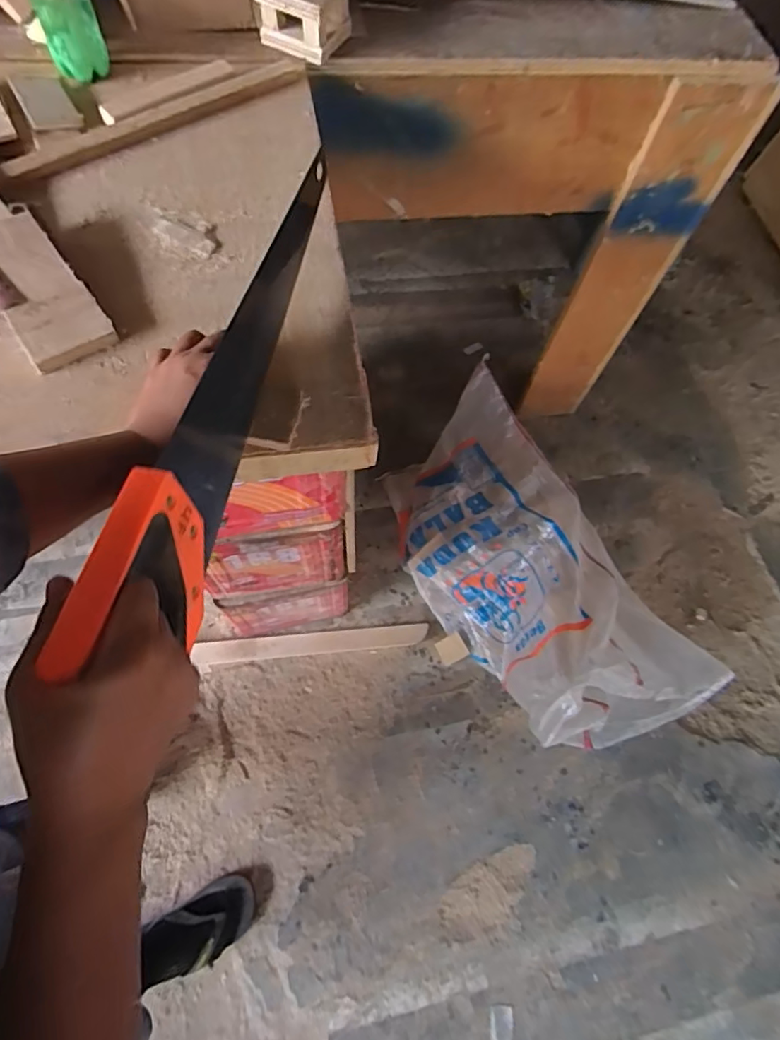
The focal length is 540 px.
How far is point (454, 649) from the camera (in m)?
1.14
